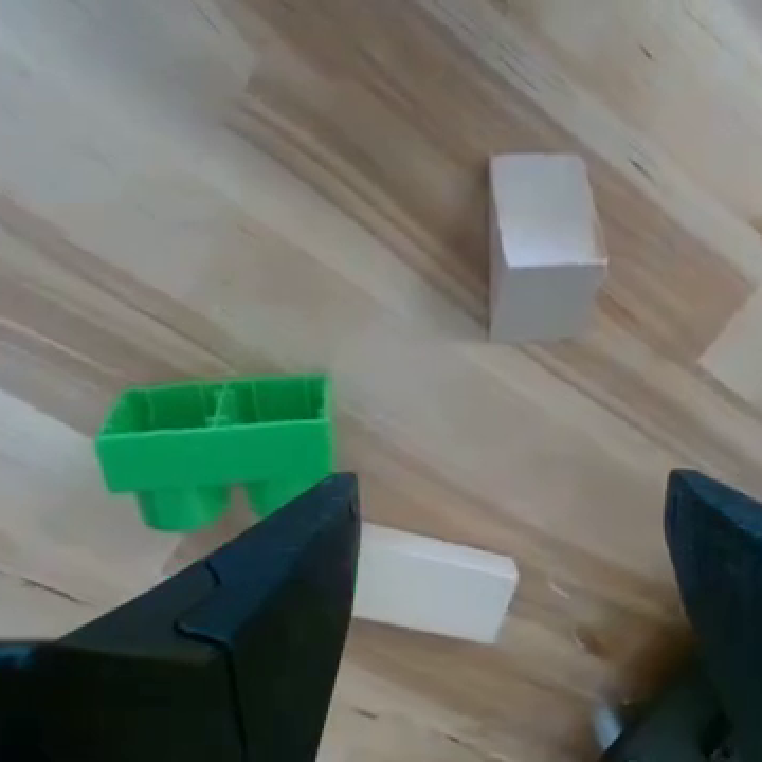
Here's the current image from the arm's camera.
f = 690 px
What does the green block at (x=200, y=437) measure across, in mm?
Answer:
approximately 40 millimeters
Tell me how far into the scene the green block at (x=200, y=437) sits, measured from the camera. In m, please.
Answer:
approximately 0.187 meters
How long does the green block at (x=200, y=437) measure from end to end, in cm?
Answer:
approximately 6.3 centimeters
